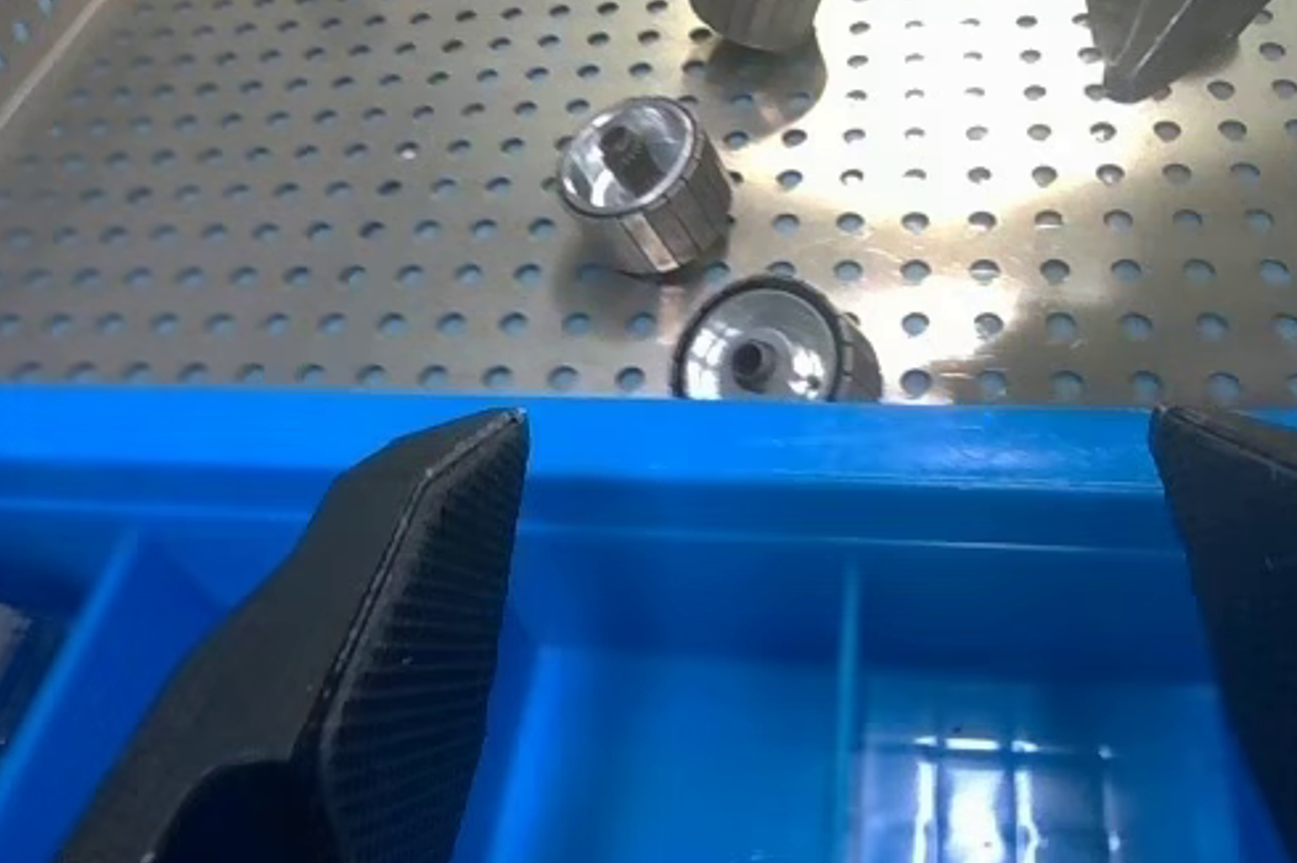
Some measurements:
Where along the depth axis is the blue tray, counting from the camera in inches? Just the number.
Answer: 6.2
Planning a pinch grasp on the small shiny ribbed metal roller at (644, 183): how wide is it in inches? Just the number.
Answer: 1.3
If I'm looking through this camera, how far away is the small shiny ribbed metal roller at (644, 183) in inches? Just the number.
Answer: 9.5
